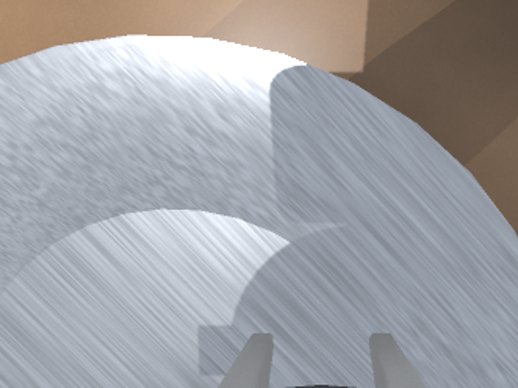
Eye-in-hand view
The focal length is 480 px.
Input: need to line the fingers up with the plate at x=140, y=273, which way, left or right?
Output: left
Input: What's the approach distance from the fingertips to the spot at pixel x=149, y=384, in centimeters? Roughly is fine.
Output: 2 cm
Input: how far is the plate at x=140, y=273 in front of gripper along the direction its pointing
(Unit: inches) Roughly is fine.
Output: 1 in
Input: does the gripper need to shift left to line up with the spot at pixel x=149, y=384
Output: yes
